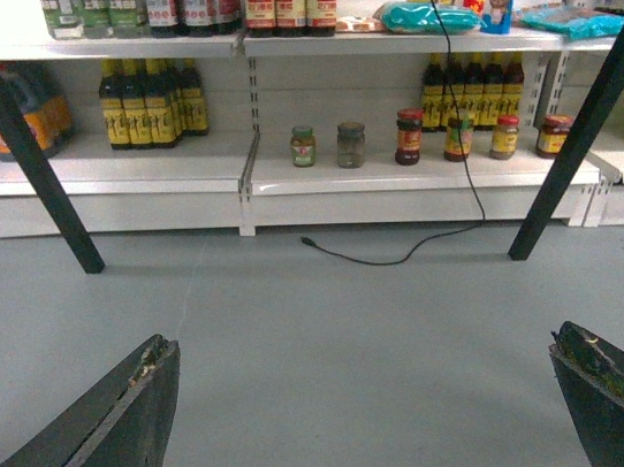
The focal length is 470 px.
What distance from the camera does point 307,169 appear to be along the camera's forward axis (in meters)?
1.216

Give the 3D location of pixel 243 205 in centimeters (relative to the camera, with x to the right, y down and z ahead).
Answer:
(-17.5, -7.2, 118.9)

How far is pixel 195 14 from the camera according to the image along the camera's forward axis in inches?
43.17

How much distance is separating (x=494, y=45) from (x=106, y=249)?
106.2 cm

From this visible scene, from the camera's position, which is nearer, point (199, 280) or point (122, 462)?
point (122, 462)

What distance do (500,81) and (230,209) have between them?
88.4cm

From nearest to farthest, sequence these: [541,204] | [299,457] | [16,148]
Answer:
[299,457]
[16,148]
[541,204]

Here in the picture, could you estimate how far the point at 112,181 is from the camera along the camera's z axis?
1.151 metres

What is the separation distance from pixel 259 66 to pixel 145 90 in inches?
13.25

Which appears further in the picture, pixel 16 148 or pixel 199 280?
pixel 199 280

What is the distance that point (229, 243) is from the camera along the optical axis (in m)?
1.213

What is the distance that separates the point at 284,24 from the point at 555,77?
34.81 inches

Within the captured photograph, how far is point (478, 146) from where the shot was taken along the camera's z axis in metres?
1.323

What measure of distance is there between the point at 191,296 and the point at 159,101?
0.568 m

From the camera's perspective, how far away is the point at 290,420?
752 millimetres

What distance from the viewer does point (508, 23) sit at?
1.072 meters

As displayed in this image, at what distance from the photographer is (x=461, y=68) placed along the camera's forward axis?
54.49 inches

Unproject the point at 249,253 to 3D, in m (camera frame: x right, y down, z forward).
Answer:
(-0.158, 0.050, 1.173)

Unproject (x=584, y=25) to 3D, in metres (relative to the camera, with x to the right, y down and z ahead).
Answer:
(0.608, -0.466, 1.028)

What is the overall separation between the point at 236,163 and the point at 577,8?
0.954 m

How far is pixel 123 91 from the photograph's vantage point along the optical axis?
4.089 ft

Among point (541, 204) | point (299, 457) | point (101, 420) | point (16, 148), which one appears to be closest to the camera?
point (101, 420)

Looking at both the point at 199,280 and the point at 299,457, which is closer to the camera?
the point at 299,457
